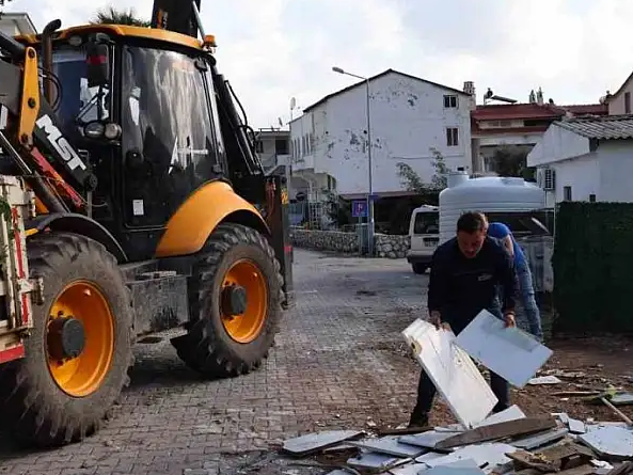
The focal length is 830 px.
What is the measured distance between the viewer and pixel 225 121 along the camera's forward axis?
8840mm

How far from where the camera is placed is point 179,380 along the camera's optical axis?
8.10m

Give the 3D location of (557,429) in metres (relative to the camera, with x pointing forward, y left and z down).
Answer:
(5.29, -1.58, 1.26)

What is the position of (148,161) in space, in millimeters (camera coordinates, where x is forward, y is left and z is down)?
(7419, 1462, -661)

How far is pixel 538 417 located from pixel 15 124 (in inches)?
167

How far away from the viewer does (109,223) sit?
23.8 feet

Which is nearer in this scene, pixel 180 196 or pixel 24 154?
pixel 24 154

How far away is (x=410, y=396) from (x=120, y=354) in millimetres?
2485

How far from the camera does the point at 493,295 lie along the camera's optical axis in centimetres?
620

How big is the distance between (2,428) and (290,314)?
26.8 feet

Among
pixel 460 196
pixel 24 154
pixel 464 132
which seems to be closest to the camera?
pixel 24 154

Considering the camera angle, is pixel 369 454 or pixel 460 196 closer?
pixel 369 454

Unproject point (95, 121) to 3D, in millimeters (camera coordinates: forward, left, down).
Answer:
(7085, 1830, -964)

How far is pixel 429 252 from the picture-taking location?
20893mm

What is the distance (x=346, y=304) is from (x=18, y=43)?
8989 mm

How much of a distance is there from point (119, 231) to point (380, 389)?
2.69 m

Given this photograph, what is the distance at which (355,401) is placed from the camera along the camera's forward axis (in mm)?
6951

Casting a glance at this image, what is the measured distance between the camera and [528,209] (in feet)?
55.2

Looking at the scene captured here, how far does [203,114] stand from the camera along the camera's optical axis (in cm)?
818

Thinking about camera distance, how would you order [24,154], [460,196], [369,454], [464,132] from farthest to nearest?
[464,132]
[460,196]
[24,154]
[369,454]

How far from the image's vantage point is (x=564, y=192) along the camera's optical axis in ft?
76.9

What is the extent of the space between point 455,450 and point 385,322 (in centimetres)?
705

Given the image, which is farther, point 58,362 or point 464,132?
point 464,132
